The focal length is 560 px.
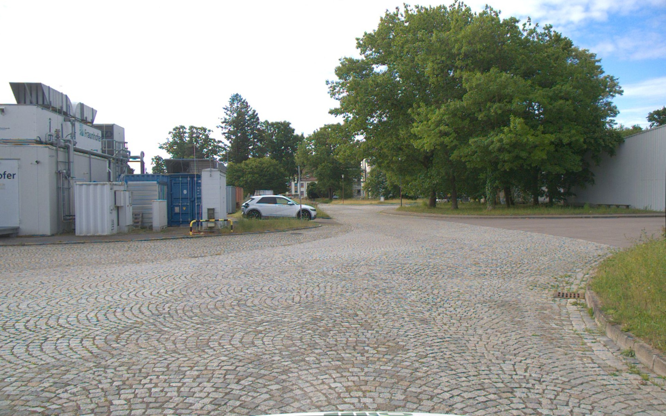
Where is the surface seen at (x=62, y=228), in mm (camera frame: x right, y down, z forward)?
(-11616, 966, 23553)

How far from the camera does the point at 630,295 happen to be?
8.16 metres

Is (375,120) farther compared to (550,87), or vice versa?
(375,120)

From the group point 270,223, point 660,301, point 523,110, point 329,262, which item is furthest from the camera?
point 523,110

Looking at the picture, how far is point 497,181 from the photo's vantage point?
40157 millimetres

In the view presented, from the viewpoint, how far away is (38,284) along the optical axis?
33.3 feet

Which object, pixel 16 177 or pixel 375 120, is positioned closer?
pixel 16 177

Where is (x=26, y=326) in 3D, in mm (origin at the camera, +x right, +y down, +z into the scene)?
(-3736, 1392, 6707)

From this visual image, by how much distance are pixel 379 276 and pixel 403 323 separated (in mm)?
4194

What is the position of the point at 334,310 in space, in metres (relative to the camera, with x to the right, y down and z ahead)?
(-0.06, 1.41, 7.78)

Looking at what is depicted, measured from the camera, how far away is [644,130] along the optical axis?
3878 centimetres

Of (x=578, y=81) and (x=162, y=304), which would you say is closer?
(x=162, y=304)

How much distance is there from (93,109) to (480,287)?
26041mm

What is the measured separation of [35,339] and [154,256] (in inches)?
441

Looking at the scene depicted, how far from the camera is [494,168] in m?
40.7

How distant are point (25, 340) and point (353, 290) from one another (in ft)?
16.7

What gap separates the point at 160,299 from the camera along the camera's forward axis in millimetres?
8499

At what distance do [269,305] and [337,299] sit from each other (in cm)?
103

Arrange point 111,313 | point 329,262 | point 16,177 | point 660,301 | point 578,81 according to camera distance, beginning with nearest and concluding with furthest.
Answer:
point 660,301 < point 111,313 < point 329,262 < point 16,177 < point 578,81

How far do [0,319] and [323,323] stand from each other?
13.5ft

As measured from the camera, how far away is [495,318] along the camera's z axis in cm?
752

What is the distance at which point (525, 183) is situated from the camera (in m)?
46.7

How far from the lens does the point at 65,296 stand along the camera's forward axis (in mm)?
8790
